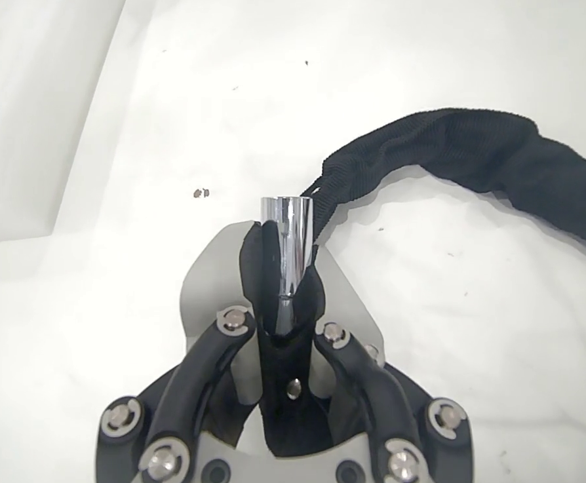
**Question:** Camera distance of the lock near (277, 321)?
**Answer:** ~10.3 cm

**Question:** Depth to the spot at (430, 13), please.
**Answer:** ~19.2 cm

**Question:** Give the depth of the spot at (438, 75) relative to the camera.
**Answer:** ~17.2 cm

**Question:** How far does the camera sit from the spot at (233, 122)?
**Answer:** ~18.5 cm

**Question:** Could you check if the spot at (244, 455) is closer to the camera than 3 cm?
**Answer:** No

**Question:** Quick one: depth of the spot at (189, 175)?
**Answer:** ~17.6 cm

**Question:** Judging by depth only, is the spot at (327, 400) nearer to the viewer than the spot at (115, 220)?
**Answer:** Yes

